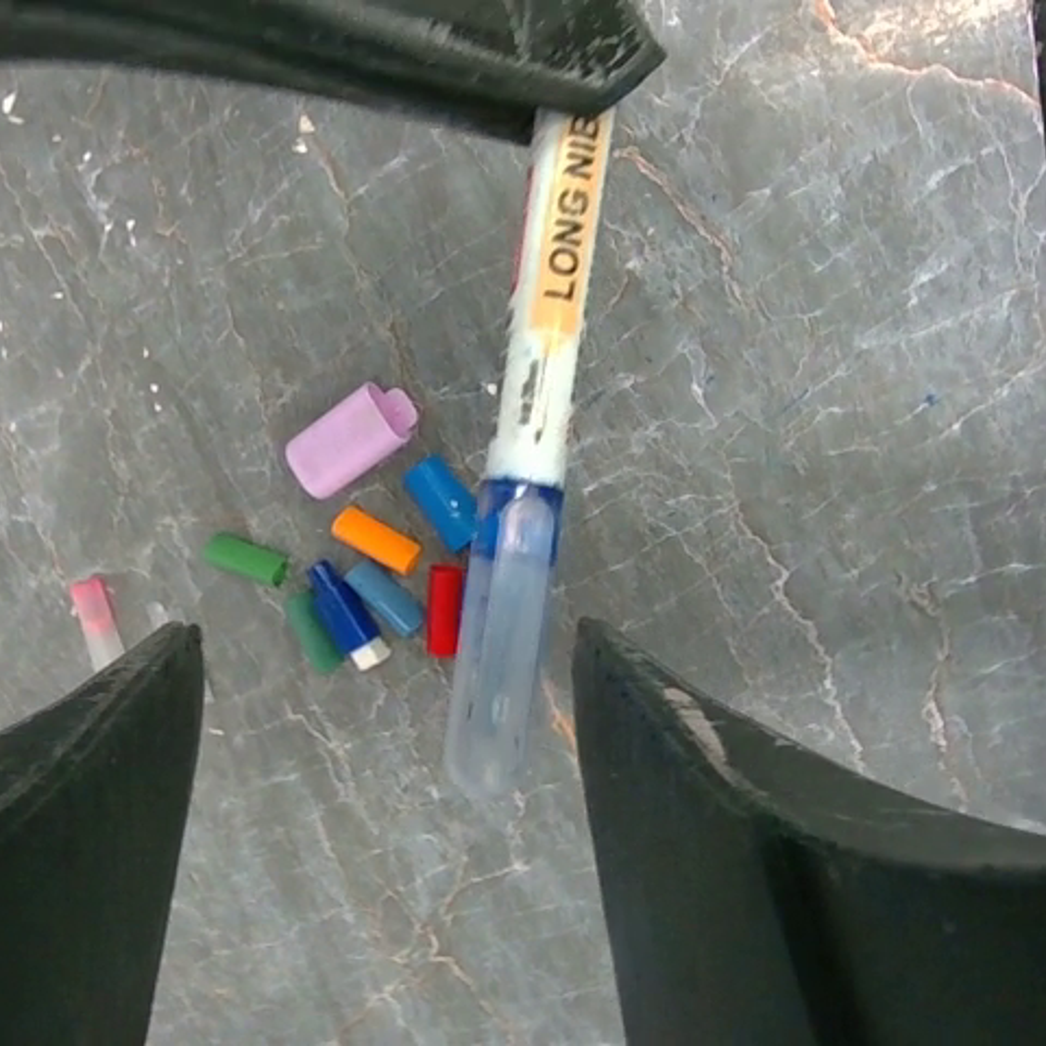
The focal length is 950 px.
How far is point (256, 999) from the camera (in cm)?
38.9
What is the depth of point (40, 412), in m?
0.379
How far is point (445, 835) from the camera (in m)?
0.344
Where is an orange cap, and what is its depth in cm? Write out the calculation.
Position in the image: (360, 532)
Opposite edges: (336, 516), (415, 562)
Apparent size = sqrt((415 - 336)^2 + (562 - 516)^2) = 91 px
Real size ≈ 3.2 cm
Distance from the camera = focal length * real size / apparent size = 950 * 3.2 / 91 = 33.4 cm
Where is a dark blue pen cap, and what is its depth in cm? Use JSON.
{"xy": [443, 500], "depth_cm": 30.9}
